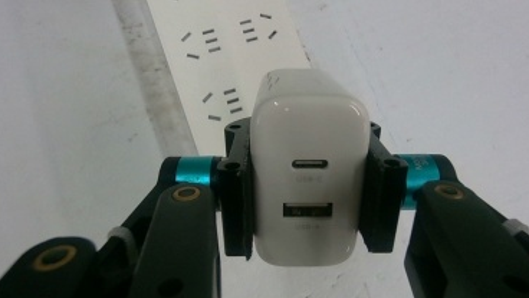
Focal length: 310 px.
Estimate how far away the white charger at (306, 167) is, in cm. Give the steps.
Real span: about 3.1 cm
Endpoints: (255, 167), (364, 167)
Span in pixels = 364 - 255 = 109 px
Depth = focal length * real span / span in pixels = 310 * 3.1 / 109 = 8.8 cm
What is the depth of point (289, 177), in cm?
8.7
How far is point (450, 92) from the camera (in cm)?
25.2
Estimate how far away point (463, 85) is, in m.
0.255
